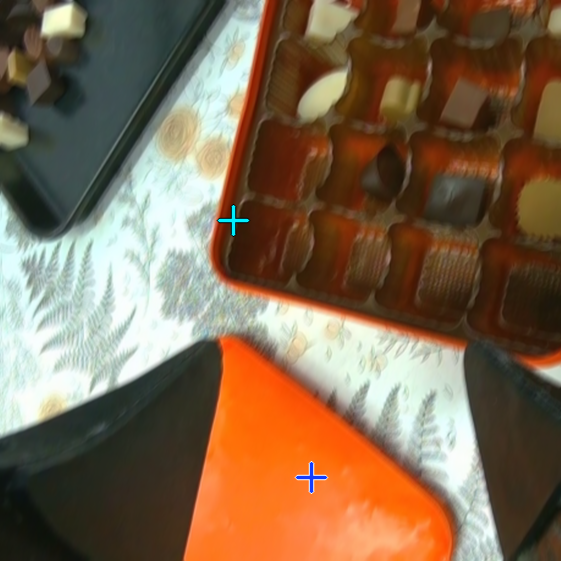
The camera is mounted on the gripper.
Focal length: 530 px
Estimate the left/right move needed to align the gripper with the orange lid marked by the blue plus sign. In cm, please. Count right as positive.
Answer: -1.8
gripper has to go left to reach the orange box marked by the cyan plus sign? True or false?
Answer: True.
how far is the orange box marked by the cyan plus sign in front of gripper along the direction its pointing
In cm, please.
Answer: 12.1
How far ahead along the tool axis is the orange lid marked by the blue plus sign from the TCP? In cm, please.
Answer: 2.6
